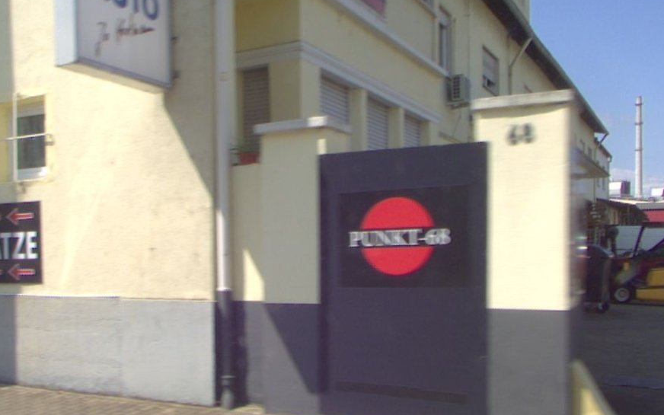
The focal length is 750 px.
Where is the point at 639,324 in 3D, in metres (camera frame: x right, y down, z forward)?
(5.79, 2.18, 15.20)

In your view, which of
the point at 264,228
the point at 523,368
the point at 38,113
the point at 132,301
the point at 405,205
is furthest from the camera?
the point at 38,113

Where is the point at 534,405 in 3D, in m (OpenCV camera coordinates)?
(1.35, 1.28, 5.20)

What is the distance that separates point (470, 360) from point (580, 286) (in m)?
0.97

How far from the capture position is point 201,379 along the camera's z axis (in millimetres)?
6280

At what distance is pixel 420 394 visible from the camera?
5535 mm

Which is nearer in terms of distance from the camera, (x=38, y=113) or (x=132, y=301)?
(x=132, y=301)

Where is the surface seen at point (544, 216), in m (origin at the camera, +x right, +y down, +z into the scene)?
(1.40, 0.07, 5.28)

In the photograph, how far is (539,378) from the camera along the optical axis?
17.0 feet

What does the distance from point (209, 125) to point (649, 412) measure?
442 cm

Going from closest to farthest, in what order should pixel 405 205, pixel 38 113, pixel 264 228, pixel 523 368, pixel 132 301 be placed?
pixel 523 368 → pixel 405 205 → pixel 264 228 → pixel 132 301 → pixel 38 113

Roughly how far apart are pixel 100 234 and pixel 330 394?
8.83 feet

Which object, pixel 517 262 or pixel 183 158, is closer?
pixel 517 262

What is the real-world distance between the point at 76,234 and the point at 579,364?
178 inches

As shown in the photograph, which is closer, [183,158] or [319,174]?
[319,174]

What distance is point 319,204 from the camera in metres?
5.92

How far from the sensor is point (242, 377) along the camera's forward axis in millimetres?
6325

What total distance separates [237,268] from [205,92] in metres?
1.49

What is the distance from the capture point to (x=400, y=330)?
5.57m

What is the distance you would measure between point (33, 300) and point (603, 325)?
438 inches

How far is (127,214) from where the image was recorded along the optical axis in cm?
676

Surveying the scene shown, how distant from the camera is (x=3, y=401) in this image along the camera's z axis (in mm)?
6505

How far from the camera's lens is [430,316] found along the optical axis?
5.49m
